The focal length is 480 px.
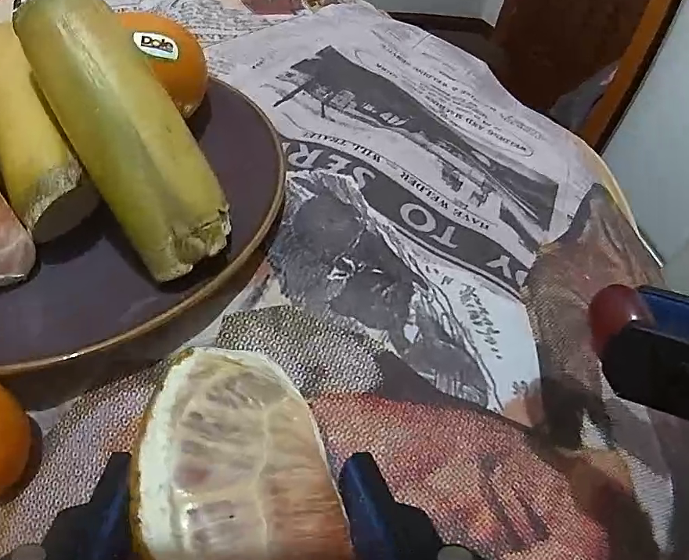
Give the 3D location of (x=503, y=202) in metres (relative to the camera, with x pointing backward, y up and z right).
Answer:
(-0.231, 0.040, 0.080)

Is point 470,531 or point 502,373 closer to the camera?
point 470,531

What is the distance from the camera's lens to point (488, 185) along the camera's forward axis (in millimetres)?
237

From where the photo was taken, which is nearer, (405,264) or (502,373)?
(502,373)

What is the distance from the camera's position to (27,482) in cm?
10.0

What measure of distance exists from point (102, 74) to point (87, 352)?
0.275 ft

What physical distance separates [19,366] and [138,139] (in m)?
0.072

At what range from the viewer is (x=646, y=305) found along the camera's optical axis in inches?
4.29

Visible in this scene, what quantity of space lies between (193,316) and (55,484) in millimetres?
66

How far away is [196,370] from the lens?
0.114m

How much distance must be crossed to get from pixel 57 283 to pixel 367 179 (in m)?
0.130

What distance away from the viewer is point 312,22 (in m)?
0.333

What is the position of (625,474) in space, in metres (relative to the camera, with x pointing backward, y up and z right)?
(-0.138, -0.061, 0.102)

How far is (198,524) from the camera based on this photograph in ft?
0.280

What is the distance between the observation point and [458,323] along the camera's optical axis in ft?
0.541

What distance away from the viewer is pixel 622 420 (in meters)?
0.155

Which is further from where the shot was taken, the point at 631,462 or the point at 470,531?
the point at 631,462
